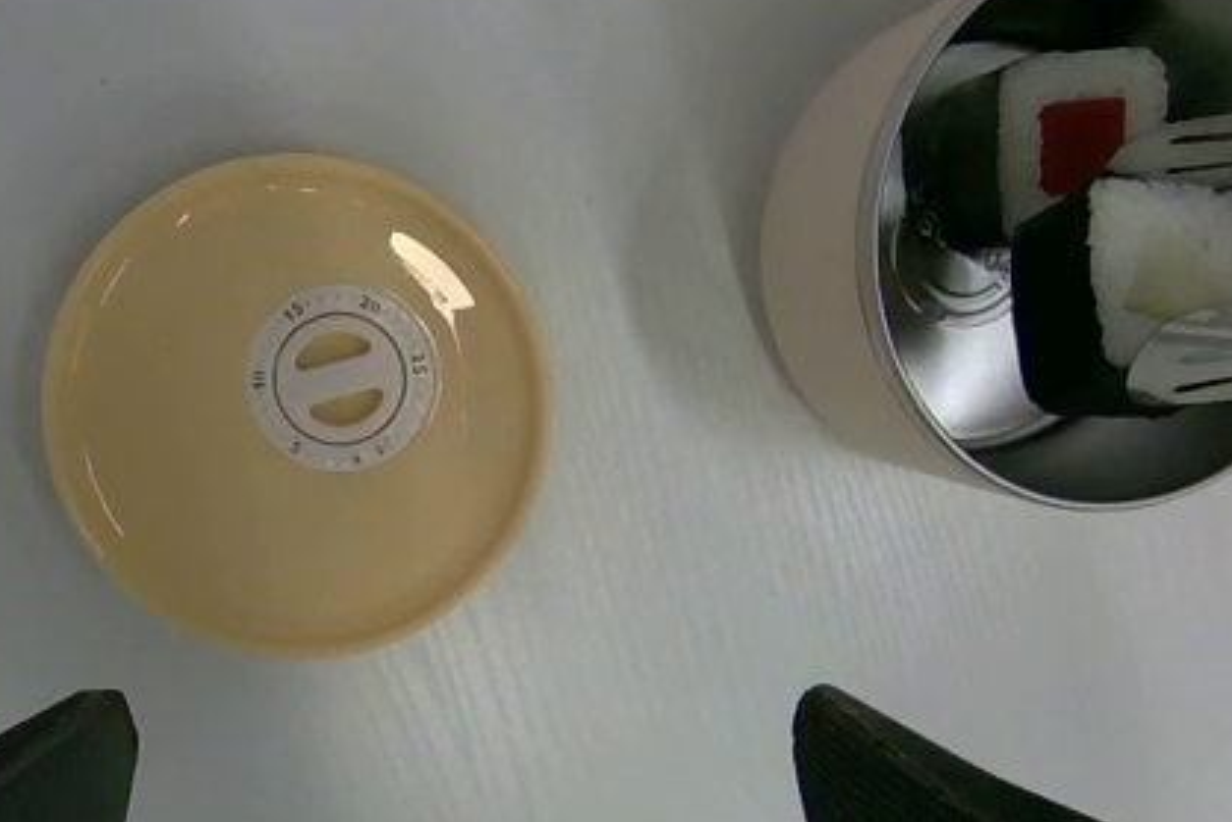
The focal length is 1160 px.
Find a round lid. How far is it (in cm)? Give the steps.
Pixel: (296, 399)
Opposite edges: (45, 403), (543, 403)
Span in the image = 543 - 45 = 498 px
Real span: about 11.3 cm
Depth = focal length * real span / span in the image = 1160 * 11.3 / 498 = 26.3 cm
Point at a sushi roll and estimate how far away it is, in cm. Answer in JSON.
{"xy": [1015, 139], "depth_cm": 25.6}
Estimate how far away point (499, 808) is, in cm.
30.0
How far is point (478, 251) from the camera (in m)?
0.260
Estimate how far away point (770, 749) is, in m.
0.309
